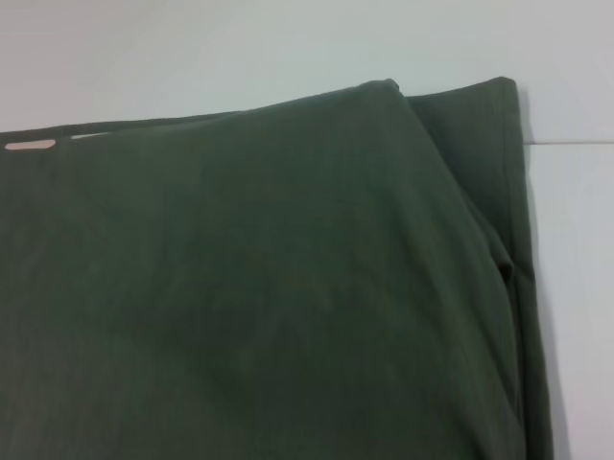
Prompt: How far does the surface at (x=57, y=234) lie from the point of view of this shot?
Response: Approximately 33.2 centimetres.

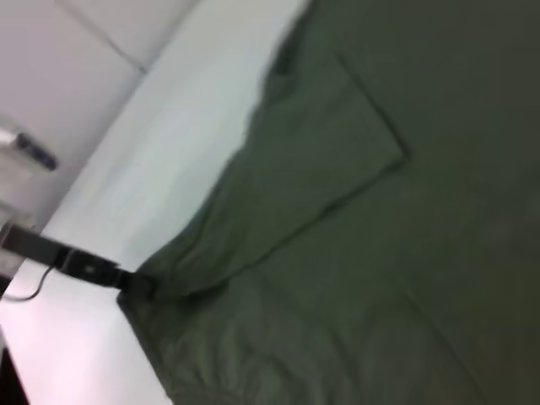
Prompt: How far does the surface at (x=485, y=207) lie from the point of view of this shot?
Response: Approximately 32.3 centimetres.

